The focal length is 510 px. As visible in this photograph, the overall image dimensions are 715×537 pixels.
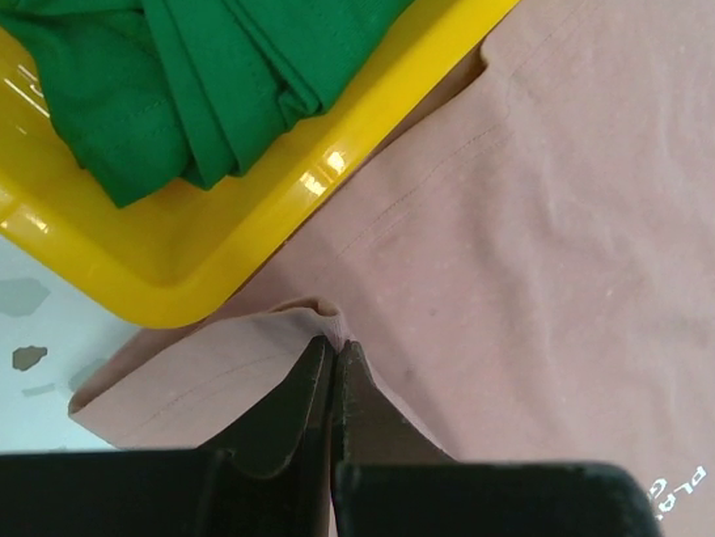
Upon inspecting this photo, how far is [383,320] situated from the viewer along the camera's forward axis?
0.224 meters

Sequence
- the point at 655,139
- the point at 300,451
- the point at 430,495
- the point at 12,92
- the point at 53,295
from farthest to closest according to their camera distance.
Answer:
1. the point at 655,139
2. the point at 53,295
3. the point at 12,92
4. the point at 300,451
5. the point at 430,495

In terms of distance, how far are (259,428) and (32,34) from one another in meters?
0.130

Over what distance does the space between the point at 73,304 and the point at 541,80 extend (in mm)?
204

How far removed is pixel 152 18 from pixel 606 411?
0.945 ft

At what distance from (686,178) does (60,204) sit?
273mm

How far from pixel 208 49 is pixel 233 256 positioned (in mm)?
54

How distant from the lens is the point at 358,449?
0.074 meters

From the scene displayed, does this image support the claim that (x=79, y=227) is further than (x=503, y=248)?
No

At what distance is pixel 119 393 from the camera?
191 millimetres

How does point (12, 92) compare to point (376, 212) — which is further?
point (376, 212)

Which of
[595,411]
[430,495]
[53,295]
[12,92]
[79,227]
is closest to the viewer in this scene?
[430,495]

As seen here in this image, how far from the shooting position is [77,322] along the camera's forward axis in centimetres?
18.6

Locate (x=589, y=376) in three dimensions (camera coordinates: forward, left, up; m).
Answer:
(0.273, -0.126, -0.058)

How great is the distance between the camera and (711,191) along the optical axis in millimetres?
261

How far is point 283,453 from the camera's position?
0.234 ft

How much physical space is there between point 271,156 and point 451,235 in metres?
0.097

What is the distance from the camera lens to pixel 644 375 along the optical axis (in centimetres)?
28.7

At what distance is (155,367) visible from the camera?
0.191 meters

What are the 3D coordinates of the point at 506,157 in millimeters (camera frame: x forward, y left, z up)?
(219, -64, 48)

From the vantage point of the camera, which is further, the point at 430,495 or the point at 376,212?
the point at 376,212

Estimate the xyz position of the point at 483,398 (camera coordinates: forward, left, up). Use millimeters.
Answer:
(255, -63, -65)

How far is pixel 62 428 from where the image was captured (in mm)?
196
